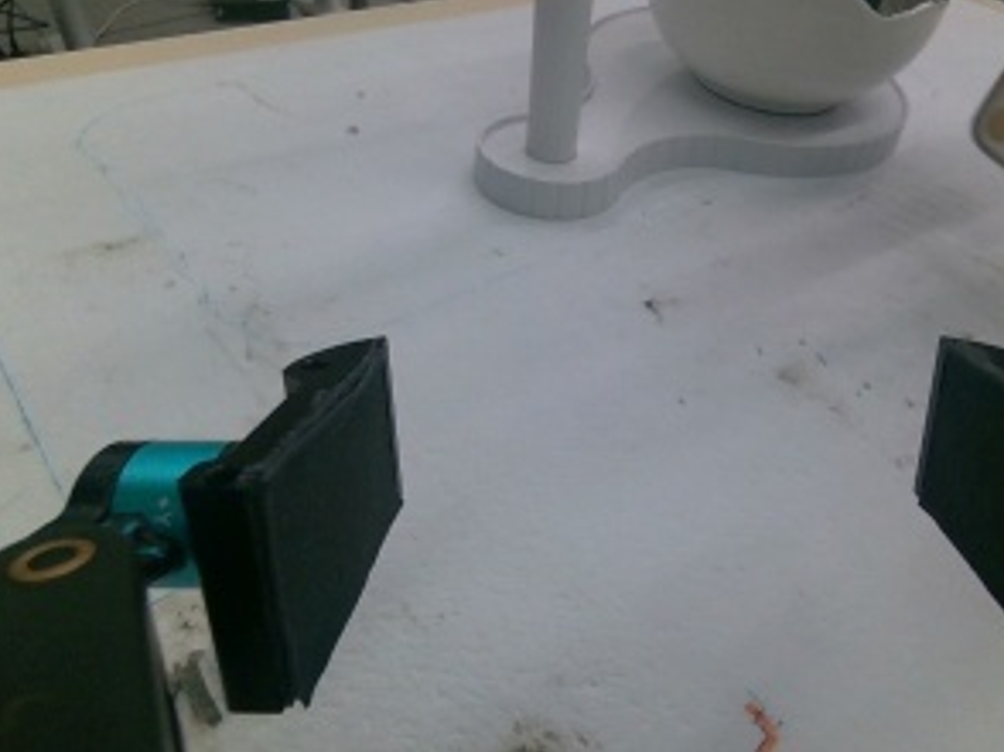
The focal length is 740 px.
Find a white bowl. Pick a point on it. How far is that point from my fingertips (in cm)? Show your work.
Where the fingertips would meet: at (657, 425), depth ≈ 11.4 cm
White bowl: at (773, 29), depth ≈ 29.6 cm
Forward = object depth − fingertip depth = 29.6 − 11.4 = 18.2 cm
Right of the fingertips ≈ 6.2 cm
Down from the fingertips ≈ -14.6 cm
Distance = √(forward² + right² + down²) = √(18.2² + 6.2² + (-14.6)²) = 24.1 cm
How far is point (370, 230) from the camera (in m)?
0.265
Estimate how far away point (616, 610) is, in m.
0.172
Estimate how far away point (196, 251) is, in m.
0.244
